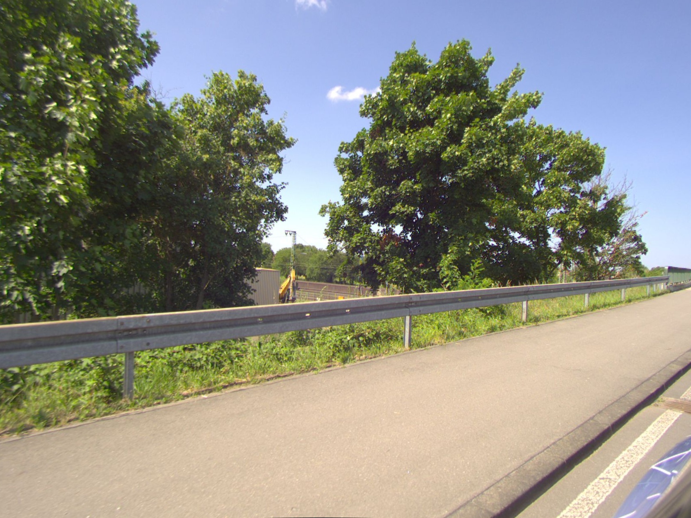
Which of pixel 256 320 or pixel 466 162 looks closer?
pixel 466 162

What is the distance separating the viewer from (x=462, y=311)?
878 centimetres

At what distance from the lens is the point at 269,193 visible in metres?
8.31

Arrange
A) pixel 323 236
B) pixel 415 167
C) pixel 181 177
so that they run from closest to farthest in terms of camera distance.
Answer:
pixel 181 177
pixel 415 167
pixel 323 236

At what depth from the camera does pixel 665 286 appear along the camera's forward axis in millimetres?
20820

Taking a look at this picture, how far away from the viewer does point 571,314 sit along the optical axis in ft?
33.7

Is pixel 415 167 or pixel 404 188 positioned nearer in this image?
pixel 404 188

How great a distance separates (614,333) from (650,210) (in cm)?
2518

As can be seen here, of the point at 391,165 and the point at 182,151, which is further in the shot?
the point at 391,165

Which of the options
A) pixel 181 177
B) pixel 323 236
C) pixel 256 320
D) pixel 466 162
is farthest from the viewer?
pixel 256 320

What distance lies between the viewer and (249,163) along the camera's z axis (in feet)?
28.3

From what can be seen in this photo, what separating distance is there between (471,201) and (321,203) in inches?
241

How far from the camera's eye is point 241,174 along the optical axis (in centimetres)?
822

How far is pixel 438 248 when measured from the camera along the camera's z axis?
51.6 feet

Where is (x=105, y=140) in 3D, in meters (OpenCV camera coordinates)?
(-3.34, -1.59, 5.77)

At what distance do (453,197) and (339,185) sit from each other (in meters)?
3.93

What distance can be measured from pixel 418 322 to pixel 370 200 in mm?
7698

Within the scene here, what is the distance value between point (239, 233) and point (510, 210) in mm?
15866

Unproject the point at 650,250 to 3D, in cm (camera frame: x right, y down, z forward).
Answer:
(1976, -54, 2909)

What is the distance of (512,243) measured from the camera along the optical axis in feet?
71.4

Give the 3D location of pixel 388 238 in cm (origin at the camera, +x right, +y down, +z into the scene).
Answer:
(160, -77, 1629)

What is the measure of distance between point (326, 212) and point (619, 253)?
820 inches

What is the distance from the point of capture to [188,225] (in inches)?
353
